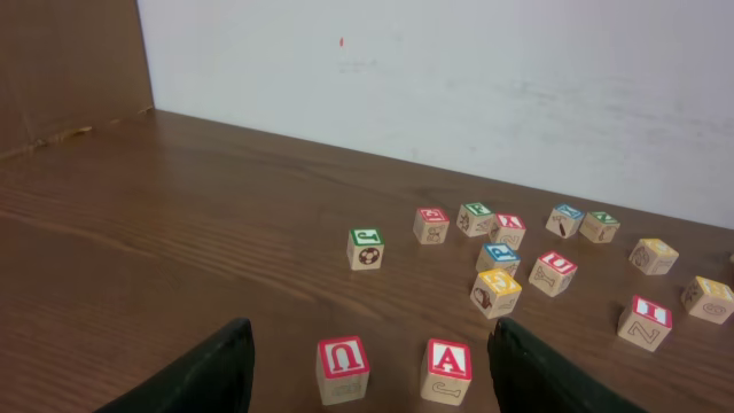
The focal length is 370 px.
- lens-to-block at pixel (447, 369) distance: 25.3 cm
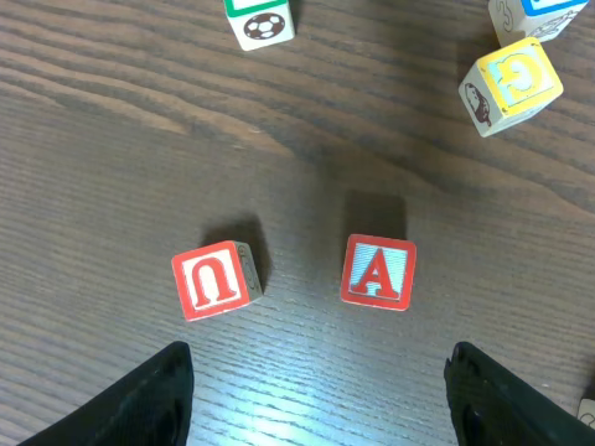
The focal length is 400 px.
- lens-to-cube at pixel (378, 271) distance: 17.4 cm
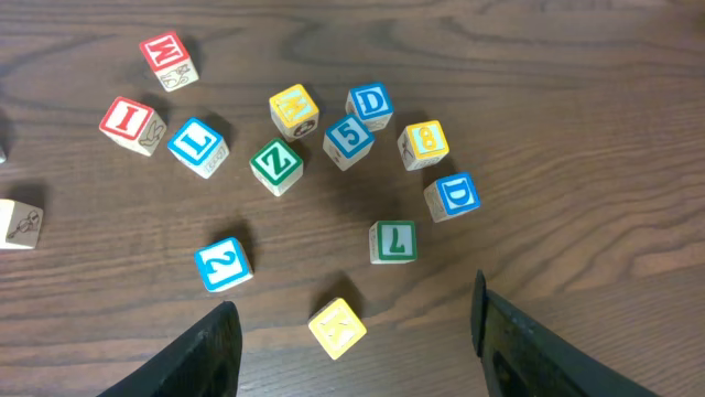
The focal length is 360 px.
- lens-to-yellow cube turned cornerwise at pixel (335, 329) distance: 24.8 cm
